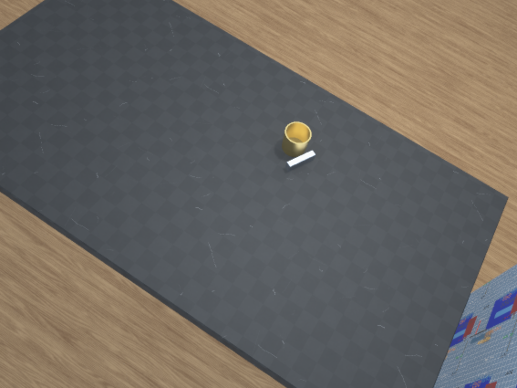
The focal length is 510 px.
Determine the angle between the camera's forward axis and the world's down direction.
29 degrees.
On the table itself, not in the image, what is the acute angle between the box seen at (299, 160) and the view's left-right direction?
31 degrees.
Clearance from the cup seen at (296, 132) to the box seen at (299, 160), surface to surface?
7 millimeters.
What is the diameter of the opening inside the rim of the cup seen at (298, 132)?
42 millimeters.
